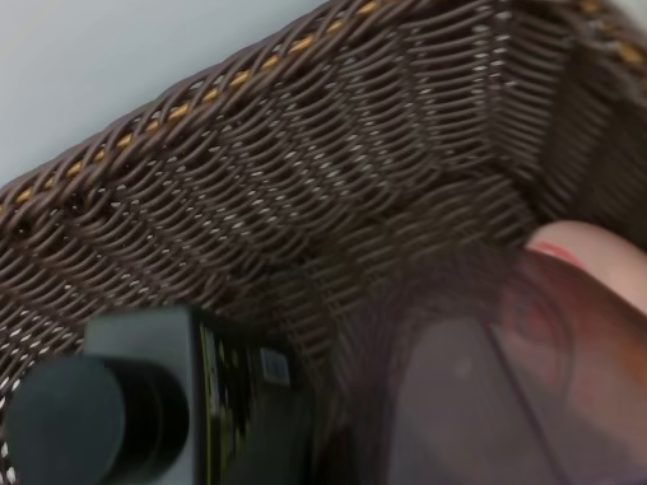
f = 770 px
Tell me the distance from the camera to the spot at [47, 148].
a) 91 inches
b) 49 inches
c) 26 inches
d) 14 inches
d
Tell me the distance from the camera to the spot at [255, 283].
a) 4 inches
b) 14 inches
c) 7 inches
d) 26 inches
b
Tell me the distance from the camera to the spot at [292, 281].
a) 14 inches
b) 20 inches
a
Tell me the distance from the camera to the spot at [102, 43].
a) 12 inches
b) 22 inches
a
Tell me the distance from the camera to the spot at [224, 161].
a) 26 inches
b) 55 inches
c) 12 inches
c
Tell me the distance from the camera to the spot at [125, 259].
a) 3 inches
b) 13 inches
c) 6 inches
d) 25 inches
b
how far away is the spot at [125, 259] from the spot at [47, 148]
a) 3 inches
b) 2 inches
a
